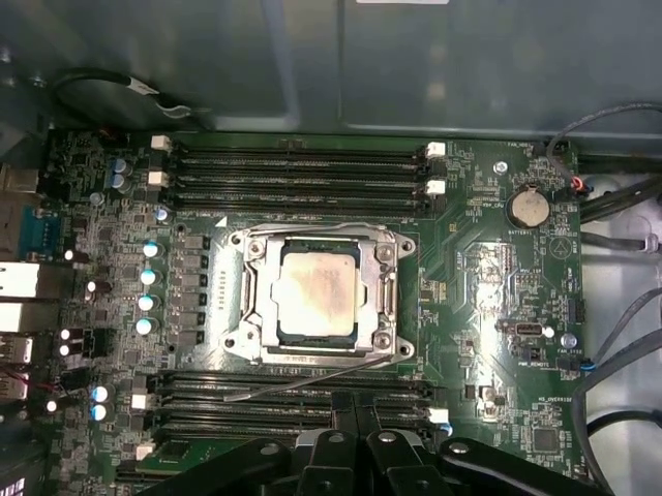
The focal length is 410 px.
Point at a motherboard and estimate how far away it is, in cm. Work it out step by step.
Pixel: (240, 264)
Endpoints: (59, 313), (583, 310)
Size in the image = sqrt((583 - 59)^2 + (313 - 310)^2) = 524 px
Real size ≈ 28.4 cm
Depth = focal length * real size / size in the image = 410 * 28.4 / 524 = 22.2 cm
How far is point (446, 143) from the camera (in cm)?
23.2
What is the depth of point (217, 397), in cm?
21.6
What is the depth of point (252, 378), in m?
0.217
